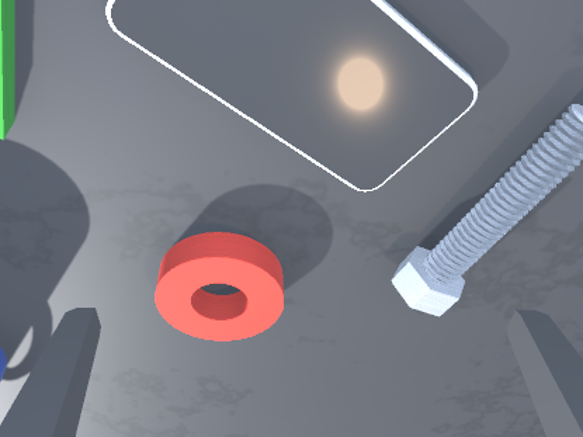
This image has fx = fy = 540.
Question: Is the bolt leftward or rightward of the gripper?
Answer: I'd say right.

Question: What is the separation between the fingertips and the roll of tape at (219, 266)?
Answer: 171 mm.

Question: Along the line the hand is pointing, how far ahead of the fingertips does the phone lie?
Answer: It's 135 mm.

Question: which way to nudge the arm for the point at (564, 308), left or right
Answer: Confirmed: right.

Question: The gripper tips — how far from the point at (572, 188)?
Answer: 218 mm.

Question: How far forward along the tool axis does the bolt sit relative to the gripper's fingertips?
Answer: About 122 mm.

